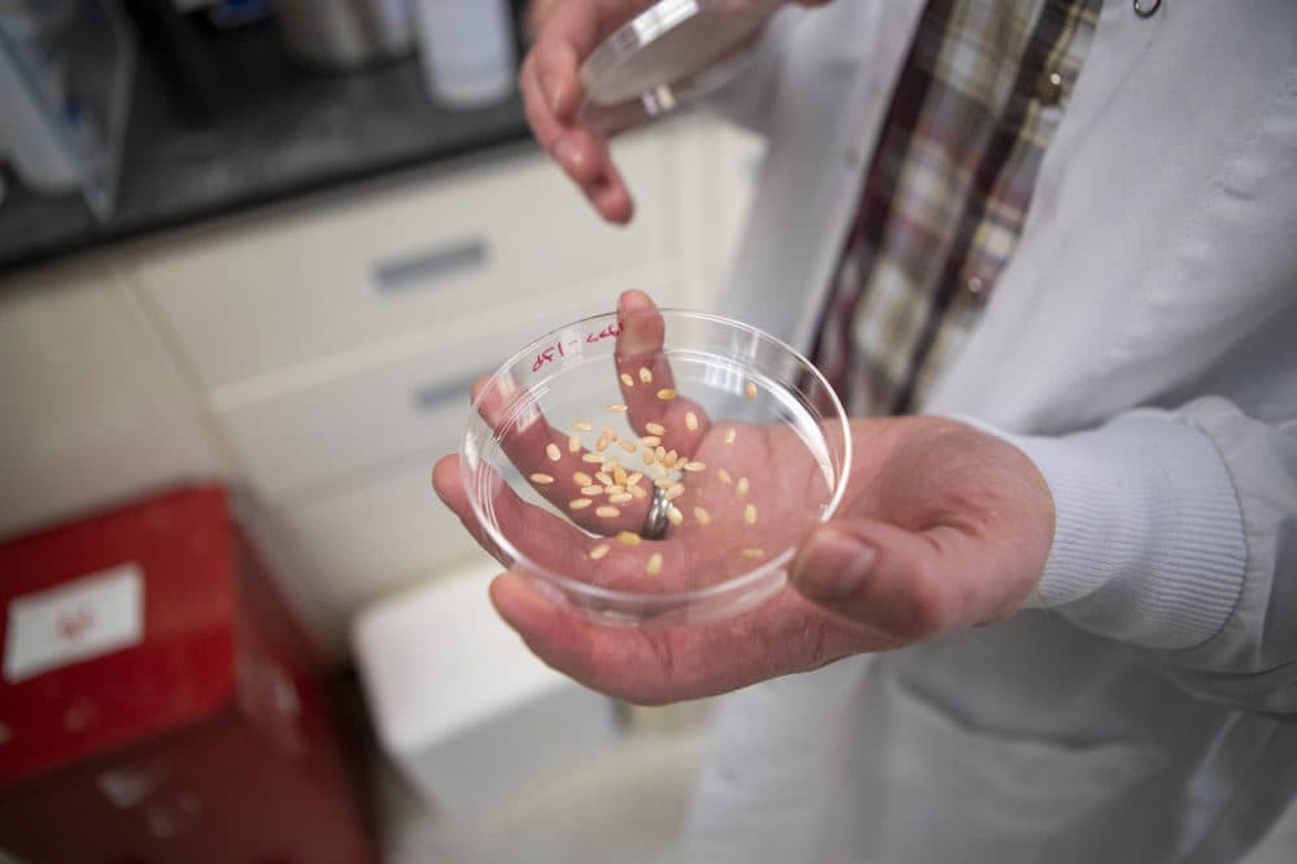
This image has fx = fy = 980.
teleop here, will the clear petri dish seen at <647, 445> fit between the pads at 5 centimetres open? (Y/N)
N
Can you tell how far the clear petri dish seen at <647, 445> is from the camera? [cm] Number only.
24.7
